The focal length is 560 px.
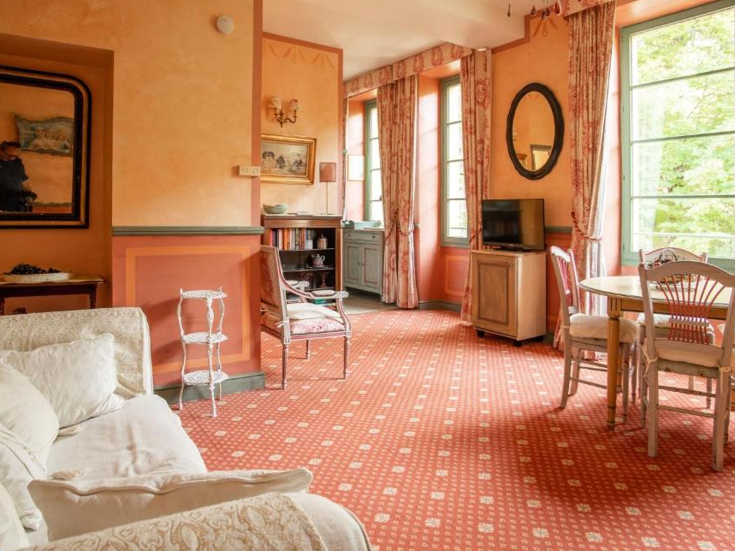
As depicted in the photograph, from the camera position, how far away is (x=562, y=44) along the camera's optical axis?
5.45 meters

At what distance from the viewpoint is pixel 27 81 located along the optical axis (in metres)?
3.77

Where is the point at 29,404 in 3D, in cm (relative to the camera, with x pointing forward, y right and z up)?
(188, -114, -44)

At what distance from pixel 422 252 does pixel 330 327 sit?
3588 millimetres

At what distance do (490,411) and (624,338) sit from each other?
3.13ft

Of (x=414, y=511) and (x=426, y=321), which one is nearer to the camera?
(x=414, y=511)

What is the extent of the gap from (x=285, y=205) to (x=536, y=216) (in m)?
2.79

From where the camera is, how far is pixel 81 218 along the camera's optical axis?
401cm

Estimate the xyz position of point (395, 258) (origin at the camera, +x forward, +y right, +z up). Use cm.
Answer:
(799, 41, 24)

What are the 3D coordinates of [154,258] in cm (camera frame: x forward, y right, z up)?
(377, -144, 11)

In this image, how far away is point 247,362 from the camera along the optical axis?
419 cm

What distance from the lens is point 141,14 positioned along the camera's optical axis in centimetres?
360

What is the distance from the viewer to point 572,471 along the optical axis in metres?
2.75

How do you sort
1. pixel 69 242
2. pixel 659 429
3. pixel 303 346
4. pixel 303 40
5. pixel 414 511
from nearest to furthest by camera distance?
pixel 414 511 < pixel 659 429 < pixel 69 242 < pixel 303 346 < pixel 303 40

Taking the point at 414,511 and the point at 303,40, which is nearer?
the point at 414,511

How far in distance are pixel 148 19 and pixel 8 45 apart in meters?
0.86

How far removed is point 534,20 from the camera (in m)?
5.68

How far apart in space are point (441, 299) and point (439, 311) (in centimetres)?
24

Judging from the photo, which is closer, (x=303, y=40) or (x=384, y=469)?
(x=384, y=469)

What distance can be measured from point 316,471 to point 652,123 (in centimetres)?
439

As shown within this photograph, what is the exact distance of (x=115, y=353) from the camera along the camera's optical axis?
258 cm

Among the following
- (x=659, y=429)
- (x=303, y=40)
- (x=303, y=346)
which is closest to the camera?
(x=659, y=429)

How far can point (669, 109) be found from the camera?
4953 millimetres
